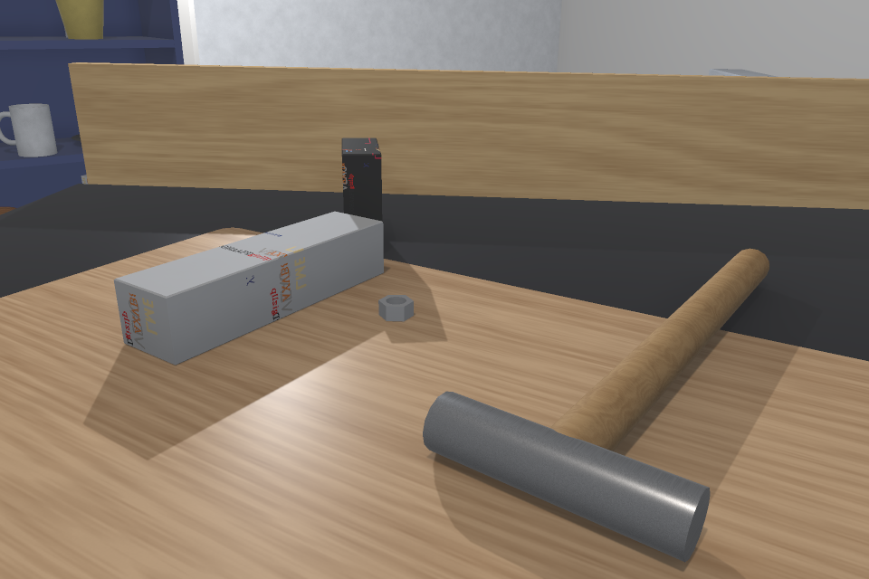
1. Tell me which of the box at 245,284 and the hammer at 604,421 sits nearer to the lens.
The hammer
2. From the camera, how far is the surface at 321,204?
0.71 m
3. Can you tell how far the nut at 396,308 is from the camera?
0.43 m
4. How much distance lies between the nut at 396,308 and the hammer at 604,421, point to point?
0.18 m
